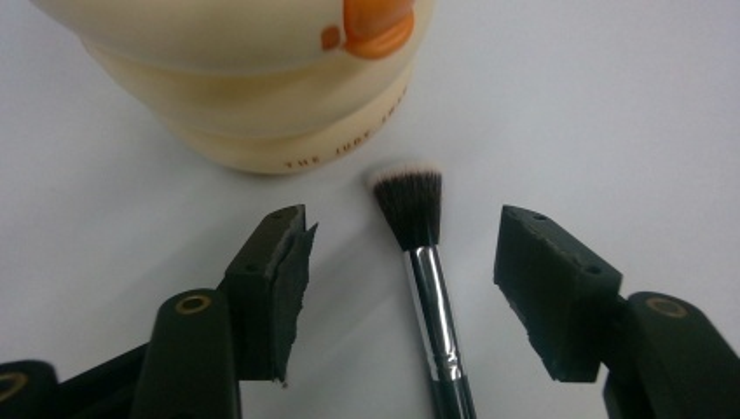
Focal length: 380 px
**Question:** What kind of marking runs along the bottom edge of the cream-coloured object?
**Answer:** Small printed lettering

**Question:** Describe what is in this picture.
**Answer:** A makeup-style brush lies on a pale surface between two dark gripper fingers, with the lower part of a cream-coloured container behind it.

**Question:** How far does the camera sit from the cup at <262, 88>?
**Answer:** About 8.5 centimeters.

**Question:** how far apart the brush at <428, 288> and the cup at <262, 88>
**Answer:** About 8.9 centimeters.

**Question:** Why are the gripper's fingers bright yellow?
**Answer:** They aren't yellow; they're black or very dark.

